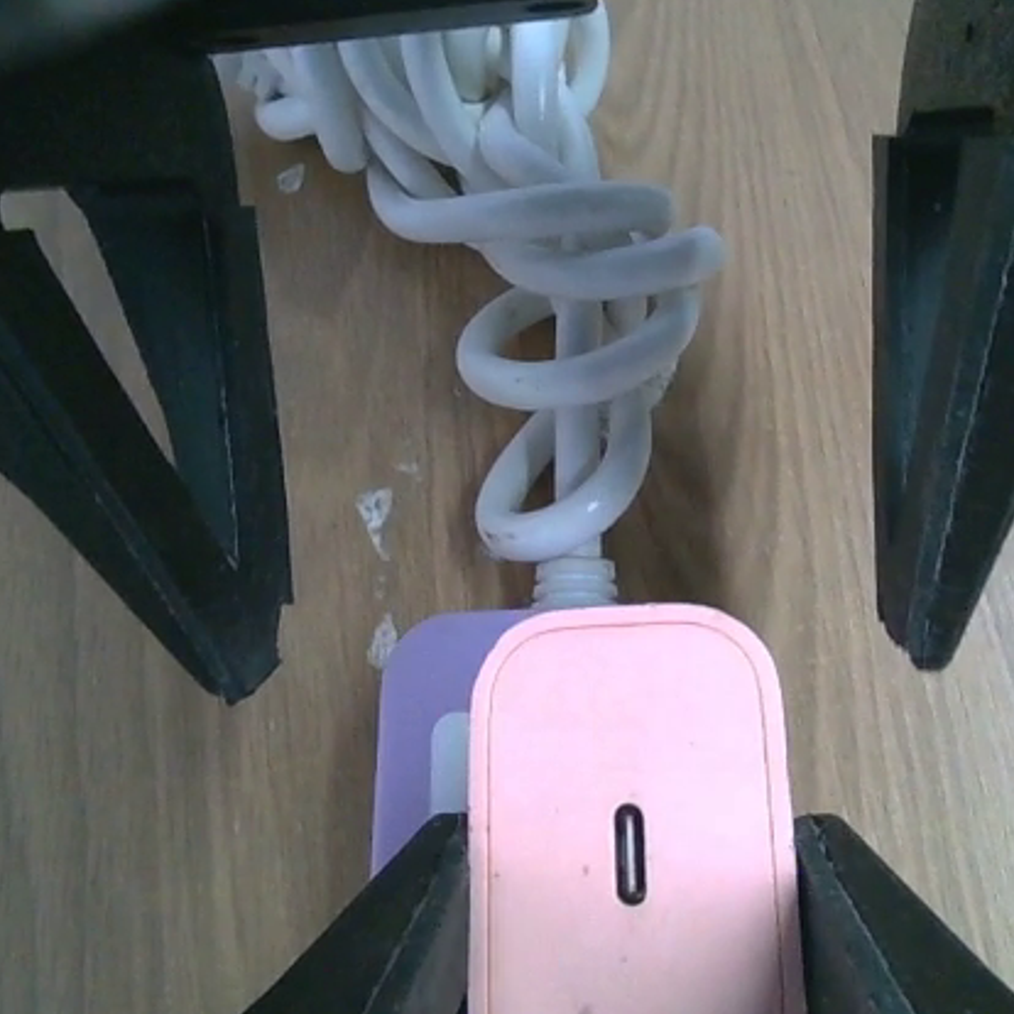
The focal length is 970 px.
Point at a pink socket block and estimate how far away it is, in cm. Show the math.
Position in the image: (613, 1000)
Edge pixels: (471, 857), (794, 857)
Size in the image = 794 − 471 = 323 px
Real size ≈ 2.7 cm
Depth = focal length × real size ÷ size in the image = 970 × 2.7 ÷ 323 = 8.1 cm
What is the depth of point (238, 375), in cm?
11.9
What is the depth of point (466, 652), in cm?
12.9
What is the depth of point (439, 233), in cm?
16.1
